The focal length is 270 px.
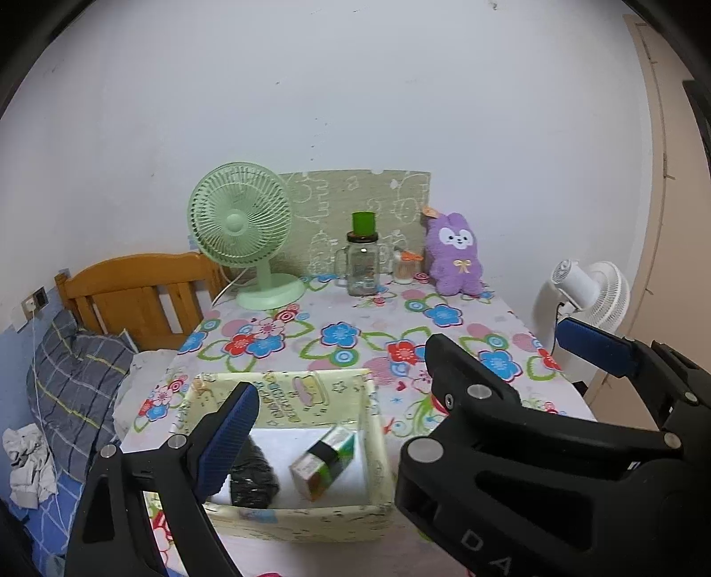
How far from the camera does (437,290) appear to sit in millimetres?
648

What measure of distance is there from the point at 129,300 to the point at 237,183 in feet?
2.254

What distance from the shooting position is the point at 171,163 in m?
0.559

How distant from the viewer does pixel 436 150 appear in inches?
23.72

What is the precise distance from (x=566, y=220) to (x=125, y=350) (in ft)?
5.211

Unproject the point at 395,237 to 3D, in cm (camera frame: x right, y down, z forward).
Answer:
(10.2, -19.8, 72.1)

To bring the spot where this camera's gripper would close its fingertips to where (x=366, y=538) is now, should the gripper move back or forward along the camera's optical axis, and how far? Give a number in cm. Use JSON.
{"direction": "forward", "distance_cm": 5.5}

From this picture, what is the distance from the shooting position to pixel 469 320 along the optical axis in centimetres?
53.8

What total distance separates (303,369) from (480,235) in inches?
24.27

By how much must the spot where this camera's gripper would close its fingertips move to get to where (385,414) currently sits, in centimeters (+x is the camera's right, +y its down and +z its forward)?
(3.7, 10.2, 21.2)

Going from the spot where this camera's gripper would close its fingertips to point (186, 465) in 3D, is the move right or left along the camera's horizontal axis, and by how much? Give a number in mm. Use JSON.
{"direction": "left", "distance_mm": 53}

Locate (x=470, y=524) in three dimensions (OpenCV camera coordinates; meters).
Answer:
(0.023, 0.044, 0.040)

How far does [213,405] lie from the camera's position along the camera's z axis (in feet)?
0.893

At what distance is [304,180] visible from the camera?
633 mm

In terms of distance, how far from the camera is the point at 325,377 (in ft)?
0.904

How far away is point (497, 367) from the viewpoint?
408 mm

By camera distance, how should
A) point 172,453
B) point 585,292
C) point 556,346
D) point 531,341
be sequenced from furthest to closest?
1. point 556,346
2. point 585,292
3. point 531,341
4. point 172,453

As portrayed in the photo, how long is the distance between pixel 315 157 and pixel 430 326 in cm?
49.3

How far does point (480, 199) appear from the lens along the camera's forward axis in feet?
2.187

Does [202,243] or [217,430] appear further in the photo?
[202,243]

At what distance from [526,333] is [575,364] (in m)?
0.956

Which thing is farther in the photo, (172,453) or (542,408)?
(542,408)

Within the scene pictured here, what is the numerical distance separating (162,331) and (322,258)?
63.9 centimetres

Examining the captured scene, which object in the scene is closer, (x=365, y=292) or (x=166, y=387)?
(x=166, y=387)

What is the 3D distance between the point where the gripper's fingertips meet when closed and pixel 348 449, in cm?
16.1

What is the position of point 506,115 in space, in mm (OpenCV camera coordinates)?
(415, -548, 535)

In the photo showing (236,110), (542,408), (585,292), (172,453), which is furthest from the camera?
(585,292)
